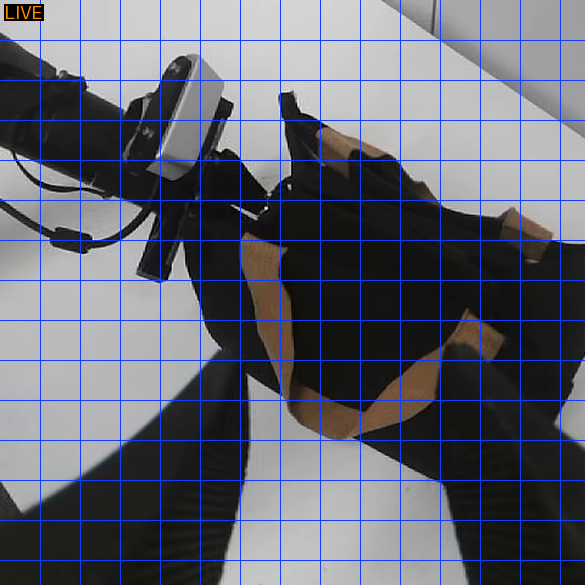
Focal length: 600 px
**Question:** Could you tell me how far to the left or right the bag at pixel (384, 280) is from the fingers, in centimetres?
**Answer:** 2.6 centimeters right

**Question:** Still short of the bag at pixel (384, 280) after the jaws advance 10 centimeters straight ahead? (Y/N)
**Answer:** Y

